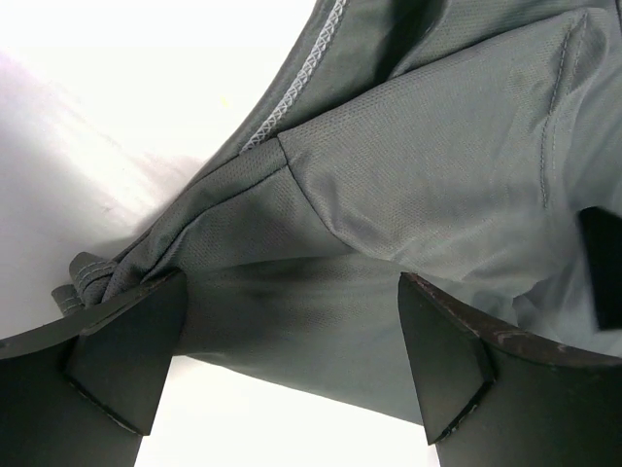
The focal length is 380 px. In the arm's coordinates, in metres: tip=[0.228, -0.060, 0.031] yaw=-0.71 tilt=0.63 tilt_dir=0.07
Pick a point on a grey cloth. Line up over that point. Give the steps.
Grey cloth: pixel (428, 175)
Where the gripper would land: (274, 262)
Error right in the picture: about 0.085 m
Error up in the picture: about 0.025 m
Picture right, in the arm's axes = (cos(yaw), sin(yaw)) = (cos(-0.71), sin(-0.71)) = (0.758, -0.652)
Picture up, in the arm's axes = (-sin(yaw), cos(yaw)) = (0.652, 0.758)
Move = error right * picture right + error up * picture up = 0.085 * (0.758, -0.652) + 0.025 * (0.652, 0.758) = (0.081, -0.036) m
Target = tip + move = (0.228, -0.060) + (0.081, -0.036) = (0.309, -0.096) m
Length of the move = sqrt(0.081^2 + (-0.036)^2) = 0.089 m
Lined up to begin with (within 0.02 m)? 0.089 >= 0.02, so no
